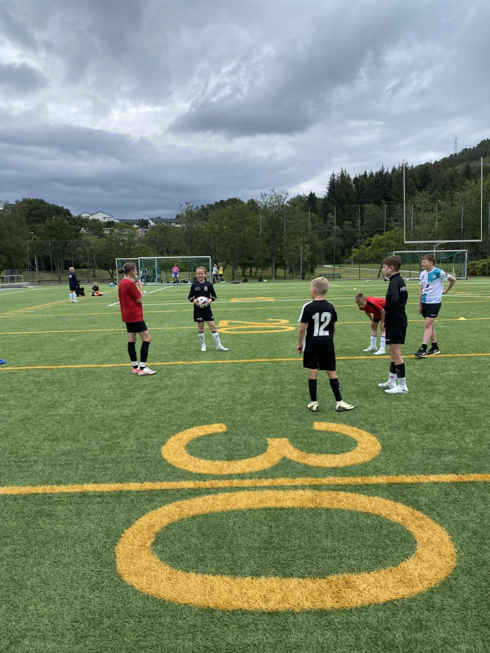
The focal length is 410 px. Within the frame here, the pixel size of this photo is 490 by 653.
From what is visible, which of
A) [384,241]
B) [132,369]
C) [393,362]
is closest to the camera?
[393,362]

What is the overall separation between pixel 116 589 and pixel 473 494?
113 inches

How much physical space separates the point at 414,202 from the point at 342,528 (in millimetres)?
75649

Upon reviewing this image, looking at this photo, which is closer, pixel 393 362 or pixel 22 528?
pixel 22 528

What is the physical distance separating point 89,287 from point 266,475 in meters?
34.9

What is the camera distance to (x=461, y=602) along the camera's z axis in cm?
237

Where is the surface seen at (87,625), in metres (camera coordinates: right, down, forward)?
(-0.87, 1.64, 2.28)

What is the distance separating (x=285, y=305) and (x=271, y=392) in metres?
12.1

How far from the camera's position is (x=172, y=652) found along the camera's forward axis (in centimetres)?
210

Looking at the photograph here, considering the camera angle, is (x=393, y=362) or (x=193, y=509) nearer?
(x=193, y=509)

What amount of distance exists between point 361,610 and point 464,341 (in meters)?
8.79

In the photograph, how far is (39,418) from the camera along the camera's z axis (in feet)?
18.0

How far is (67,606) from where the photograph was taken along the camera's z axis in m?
2.41

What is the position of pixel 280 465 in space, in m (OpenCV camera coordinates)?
(0.34, 1.35, 4.02)

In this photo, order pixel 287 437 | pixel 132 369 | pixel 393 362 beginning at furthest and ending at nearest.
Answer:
1. pixel 132 369
2. pixel 393 362
3. pixel 287 437

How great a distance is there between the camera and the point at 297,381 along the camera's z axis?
274 inches

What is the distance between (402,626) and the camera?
223 centimetres

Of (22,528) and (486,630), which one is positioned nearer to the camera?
(486,630)

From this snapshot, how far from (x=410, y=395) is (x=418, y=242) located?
32744 mm

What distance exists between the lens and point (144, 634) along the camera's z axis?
2203 mm

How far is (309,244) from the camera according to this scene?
49.2 metres

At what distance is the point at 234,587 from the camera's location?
8.26 ft

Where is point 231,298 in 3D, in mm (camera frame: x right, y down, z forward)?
(-688, -1459, 21734)
